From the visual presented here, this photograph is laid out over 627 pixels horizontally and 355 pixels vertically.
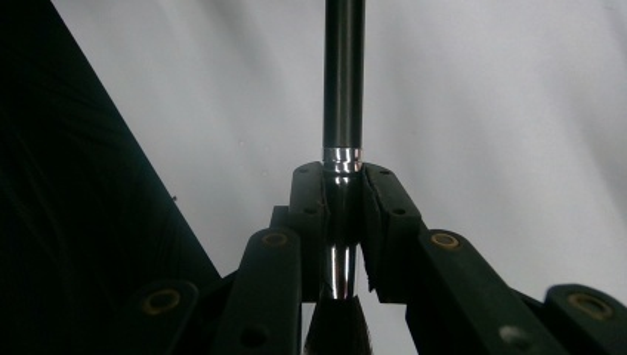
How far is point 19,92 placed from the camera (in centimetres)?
25.8

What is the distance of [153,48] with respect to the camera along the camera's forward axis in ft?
0.620

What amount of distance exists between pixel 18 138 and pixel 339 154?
279 millimetres

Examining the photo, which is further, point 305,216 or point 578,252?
point 578,252

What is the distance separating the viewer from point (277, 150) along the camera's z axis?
0.638 feet

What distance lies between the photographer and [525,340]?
4.6 cm

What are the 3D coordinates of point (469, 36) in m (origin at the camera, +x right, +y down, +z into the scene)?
(0.089, -0.081, 0.182)

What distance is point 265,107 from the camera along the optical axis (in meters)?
0.191

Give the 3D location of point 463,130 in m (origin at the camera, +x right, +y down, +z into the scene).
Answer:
(0.089, -0.027, 0.189)

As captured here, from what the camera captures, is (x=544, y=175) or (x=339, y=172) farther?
(x=544, y=175)

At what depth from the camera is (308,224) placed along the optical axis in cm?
7.3

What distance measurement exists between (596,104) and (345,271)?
194mm

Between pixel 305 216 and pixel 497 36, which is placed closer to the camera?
pixel 305 216

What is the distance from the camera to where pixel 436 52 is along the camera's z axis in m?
0.184

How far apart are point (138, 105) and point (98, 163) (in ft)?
0.359

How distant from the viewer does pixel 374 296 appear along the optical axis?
203mm

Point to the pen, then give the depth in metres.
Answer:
[343, 89], 0.082 metres

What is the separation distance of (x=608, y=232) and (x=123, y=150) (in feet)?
1.156
